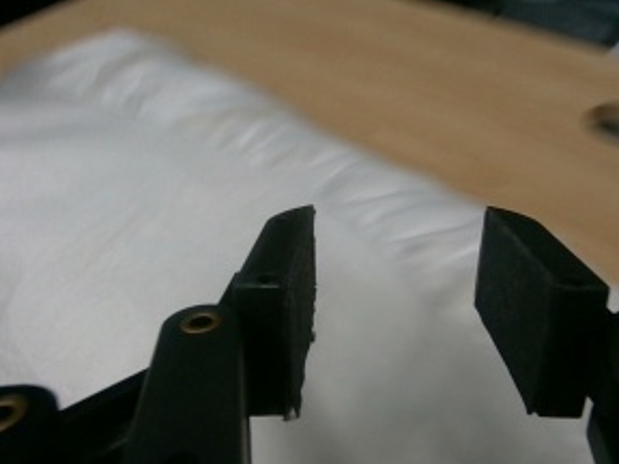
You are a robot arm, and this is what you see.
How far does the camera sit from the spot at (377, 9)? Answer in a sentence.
In camera coordinates, the spot at (377, 9) has a depth of 44.9 centimetres.
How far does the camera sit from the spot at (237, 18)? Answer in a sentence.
In camera coordinates, the spot at (237, 18) has a depth of 46.5 centimetres.
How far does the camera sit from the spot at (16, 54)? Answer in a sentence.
In camera coordinates, the spot at (16, 54) has a depth of 45.9 centimetres.
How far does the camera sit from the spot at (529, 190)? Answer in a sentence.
In camera coordinates, the spot at (529, 190) has a depth of 27.2 centimetres.
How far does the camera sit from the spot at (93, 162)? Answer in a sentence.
In camera coordinates, the spot at (93, 162) has a depth of 33.9 centimetres.
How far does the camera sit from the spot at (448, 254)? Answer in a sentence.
In camera coordinates, the spot at (448, 254) has a depth of 24.7 centimetres.
